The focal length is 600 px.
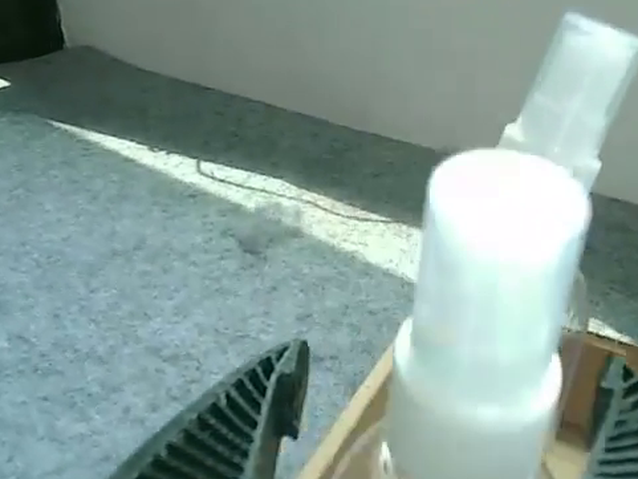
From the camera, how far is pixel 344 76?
0.455 m

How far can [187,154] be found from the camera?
424 mm

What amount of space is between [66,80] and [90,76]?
2.0 cm

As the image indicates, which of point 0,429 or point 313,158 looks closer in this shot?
point 0,429

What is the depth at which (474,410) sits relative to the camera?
86 millimetres

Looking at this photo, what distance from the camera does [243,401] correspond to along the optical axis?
0.344 feet

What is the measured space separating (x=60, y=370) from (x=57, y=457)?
0.044 metres

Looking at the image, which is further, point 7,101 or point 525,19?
point 7,101

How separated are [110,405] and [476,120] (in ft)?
0.955

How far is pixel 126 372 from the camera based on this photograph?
24.7 cm

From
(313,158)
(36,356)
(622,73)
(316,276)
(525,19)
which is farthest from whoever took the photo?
(313,158)

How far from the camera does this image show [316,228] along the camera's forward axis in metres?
0.338

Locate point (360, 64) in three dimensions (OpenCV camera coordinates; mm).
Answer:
(31, -130, 443)

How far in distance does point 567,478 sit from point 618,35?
0.148m

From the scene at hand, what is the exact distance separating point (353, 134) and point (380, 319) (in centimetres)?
21.6

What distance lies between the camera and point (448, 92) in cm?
40.8

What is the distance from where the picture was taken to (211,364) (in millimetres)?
250

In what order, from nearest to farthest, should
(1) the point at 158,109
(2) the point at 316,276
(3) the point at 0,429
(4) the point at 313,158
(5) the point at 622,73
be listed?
(5) the point at 622,73 < (3) the point at 0,429 < (2) the point at 316,276 < (4) the point at 313,158 < (1) the point at 158,109

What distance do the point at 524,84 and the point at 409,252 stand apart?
146mm

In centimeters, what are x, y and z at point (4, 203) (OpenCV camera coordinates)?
(-18.3, -2.1, 36.6)

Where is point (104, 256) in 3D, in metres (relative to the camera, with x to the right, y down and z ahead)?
(-0.110, 0.009, 0.318)

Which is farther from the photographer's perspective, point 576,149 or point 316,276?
point 316,276

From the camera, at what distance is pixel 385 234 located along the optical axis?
0.333m
